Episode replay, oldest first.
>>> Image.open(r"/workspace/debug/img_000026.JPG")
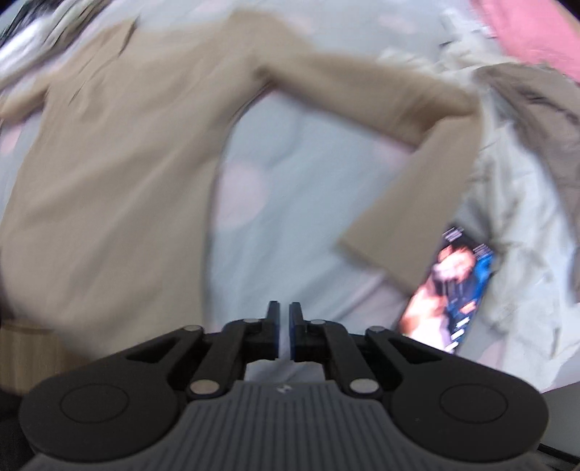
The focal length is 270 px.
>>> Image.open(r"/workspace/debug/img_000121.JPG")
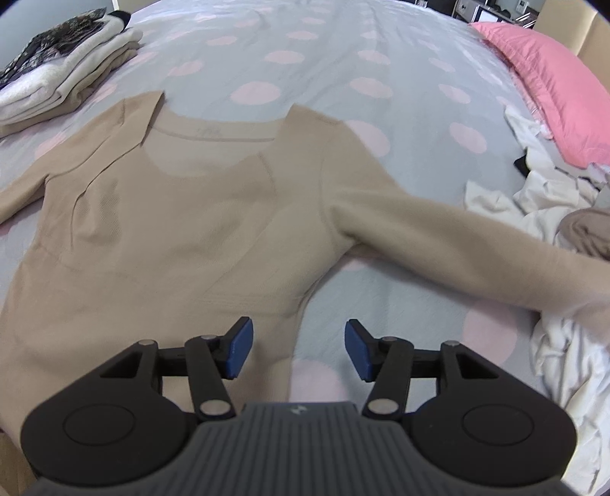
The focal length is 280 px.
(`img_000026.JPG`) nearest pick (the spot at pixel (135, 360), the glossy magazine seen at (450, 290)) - the spot at pixel (135, 360)
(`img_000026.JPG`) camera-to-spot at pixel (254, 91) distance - 9.7in
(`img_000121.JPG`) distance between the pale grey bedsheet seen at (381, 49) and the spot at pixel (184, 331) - 25.0in
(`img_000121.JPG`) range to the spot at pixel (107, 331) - 7.6in
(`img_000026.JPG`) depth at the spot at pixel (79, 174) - 9.3in
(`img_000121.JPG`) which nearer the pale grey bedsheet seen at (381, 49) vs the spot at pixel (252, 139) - the spot at pixel (252, 139)
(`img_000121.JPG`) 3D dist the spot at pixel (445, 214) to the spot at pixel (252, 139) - 8.6in
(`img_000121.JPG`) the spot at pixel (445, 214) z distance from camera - 8.3in
